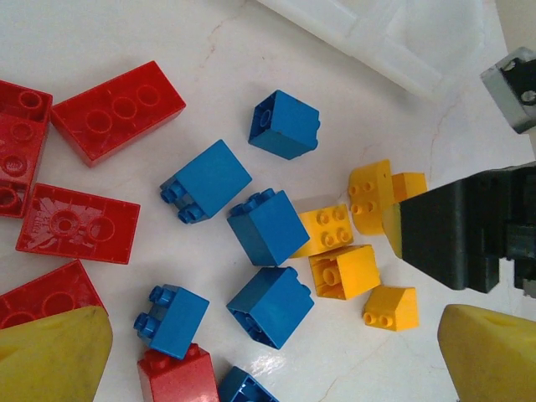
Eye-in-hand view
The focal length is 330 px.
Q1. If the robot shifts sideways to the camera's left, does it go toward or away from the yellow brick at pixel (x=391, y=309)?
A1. away from

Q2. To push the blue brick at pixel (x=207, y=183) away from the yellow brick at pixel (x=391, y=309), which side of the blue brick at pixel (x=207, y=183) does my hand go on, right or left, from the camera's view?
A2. right

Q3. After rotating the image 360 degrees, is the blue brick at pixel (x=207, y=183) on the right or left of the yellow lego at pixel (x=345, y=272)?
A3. left

